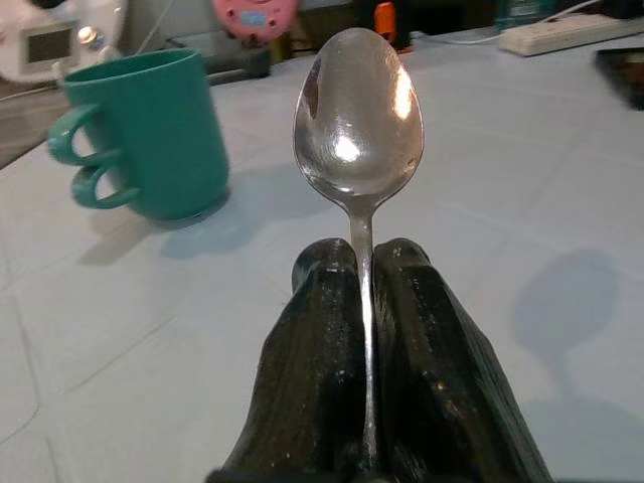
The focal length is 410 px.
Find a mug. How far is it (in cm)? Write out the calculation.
Location: (144, 110)
Edge pixels: (61, 161), (216, 121)
Size in the image = sqrt((216 - 61)^2 + (161 - 121)^2) = 160 px
True size ≈ 8.6 cm
Depth = focal length * true size / size in the image = 410 * 8.6 / 160 = 22.0 cm
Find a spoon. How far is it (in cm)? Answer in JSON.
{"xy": [358, 136], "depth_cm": 11.9}
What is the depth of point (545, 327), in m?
0.155
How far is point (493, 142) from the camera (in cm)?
29.7
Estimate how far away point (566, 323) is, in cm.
15.6
